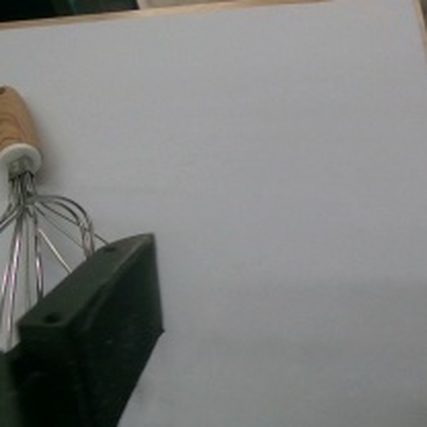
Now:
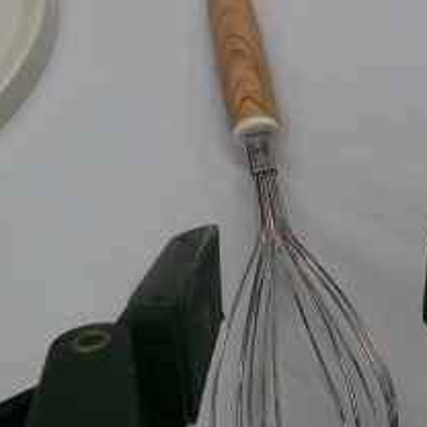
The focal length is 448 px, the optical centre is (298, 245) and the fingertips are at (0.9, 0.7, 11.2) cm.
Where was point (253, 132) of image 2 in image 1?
[14, 159]
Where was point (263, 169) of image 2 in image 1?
[19, 173]
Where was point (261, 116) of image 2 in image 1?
[17, 144]
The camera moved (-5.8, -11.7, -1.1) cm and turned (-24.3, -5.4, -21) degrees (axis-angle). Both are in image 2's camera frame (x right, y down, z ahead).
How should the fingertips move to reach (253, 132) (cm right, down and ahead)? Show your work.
In image 1: (14, 159)
Lens distortion: small
Without the rotation = (14, 159) rotated by (24.3, 5.4, 21) degrees = (104, -173)
Shift in y = -173 - 132 = -305 px
Pixels from centre = -173 - 245 = -418 px
Depth = (focal length * move down - pixels from centre * move ahead) / shift = (448 * (-11.7) - (-418) * (-1.1)) / (-305) = (-5241.6 - 459.8) / (-305) = -5701.4 / (-305) = 18.7 cm
Right of the camera = (x - centre x) * depth / focal length = (253 - 298) * 18.7 / 448 = -1.9 cm
Down from the camera = (y - centre y) * depth / focal length = (132 - 245) * 18.7 / 448 = -4.7 cm
From the fingertips = (right, down, depth) - fingertips = (-1.9, -4.7, 18.7) - (0.9, 0.7, 11.2) = (-2.8, -5.4, 7.5) cm
Between the fingers? no
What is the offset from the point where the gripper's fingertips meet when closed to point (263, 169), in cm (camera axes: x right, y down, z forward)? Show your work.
In image 1: (19, 173)
Lens distortion: small
Without the rotation = (19, 173) rotated by (24.3, 5.4, 21) degrees = (107, -150)
Shift in y = -150 - 169 = -319 px
Pixels from centre = -150 - 245 = -395 px
Depth = (focal length * move down - pixels from centre * move ahead) / shift = (448 * (-11.7) - (-395) * (-1.1)) / (-319) = (-5241.6 - 434.5) / (-319) = -5676.1 / (-319) = 17.8 cm
Right of the camera = (x - centre x) * depth / focal length = (263 - 298) * 17.8 / 448 = -1.4 cm
Down from the camera = (y - centre y) * depth / focal length = (169 - 245) * 17.8 / 448 = -3.0 cm
From the fingertips = (right, down, depth) - fingertips = (-1.4, -3.0, 17.8) - (0.9, 0.7, 11.2) = (-2.3, -3.7, 6.6) cm
Between the fingers? no
